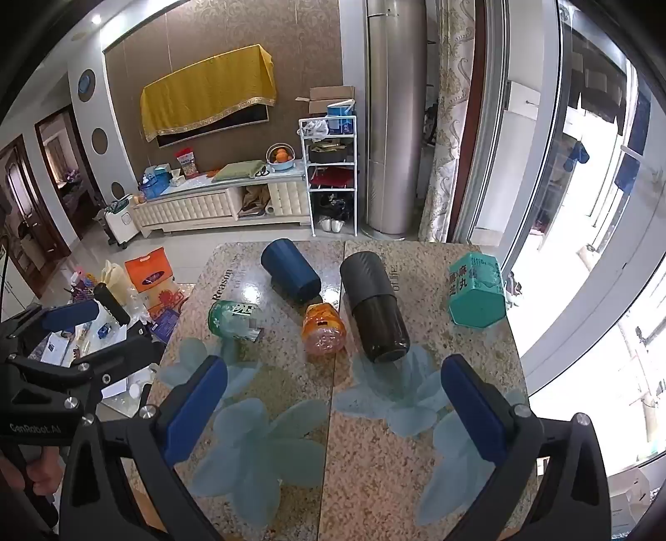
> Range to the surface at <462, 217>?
5.0 ft.
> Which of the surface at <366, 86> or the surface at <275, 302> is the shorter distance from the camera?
The surface at <275, 302>.
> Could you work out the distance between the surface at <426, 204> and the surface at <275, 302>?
4.4 ft.
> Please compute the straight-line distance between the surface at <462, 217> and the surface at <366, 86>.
3.4 ft.
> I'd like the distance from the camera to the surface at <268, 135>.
5.4 ft.
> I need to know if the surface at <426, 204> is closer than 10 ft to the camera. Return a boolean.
True
